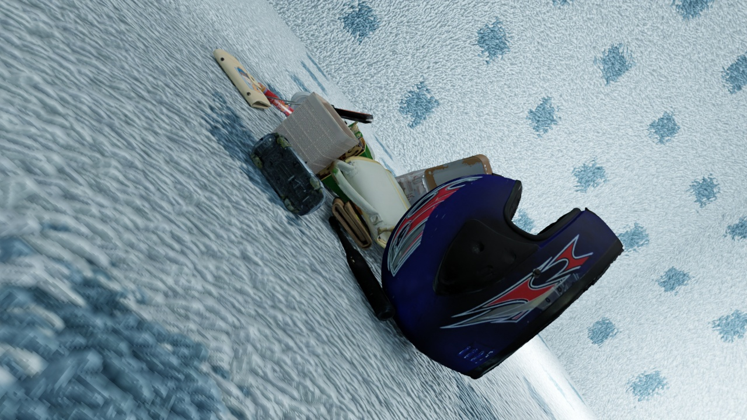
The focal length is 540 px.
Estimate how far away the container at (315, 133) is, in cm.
83.7
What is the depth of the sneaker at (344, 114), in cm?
123.0
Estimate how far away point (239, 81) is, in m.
0.934
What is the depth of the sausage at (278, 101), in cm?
107.6
